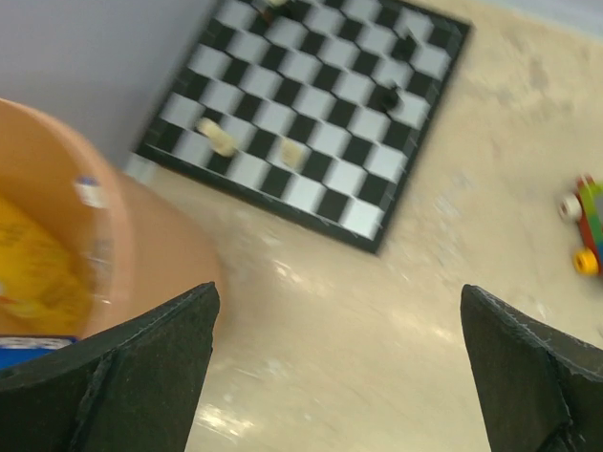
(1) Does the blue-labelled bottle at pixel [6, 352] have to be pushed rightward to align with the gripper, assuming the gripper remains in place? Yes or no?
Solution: yes
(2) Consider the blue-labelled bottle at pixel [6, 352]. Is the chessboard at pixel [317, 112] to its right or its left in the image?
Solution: right
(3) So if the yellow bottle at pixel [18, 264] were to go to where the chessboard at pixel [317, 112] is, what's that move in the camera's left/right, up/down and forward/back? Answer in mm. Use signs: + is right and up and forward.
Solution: (+235, +166, +147)
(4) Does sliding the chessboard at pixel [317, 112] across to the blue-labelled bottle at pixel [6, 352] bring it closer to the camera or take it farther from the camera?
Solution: closer
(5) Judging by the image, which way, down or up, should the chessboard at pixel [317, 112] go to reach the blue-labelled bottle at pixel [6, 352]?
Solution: down
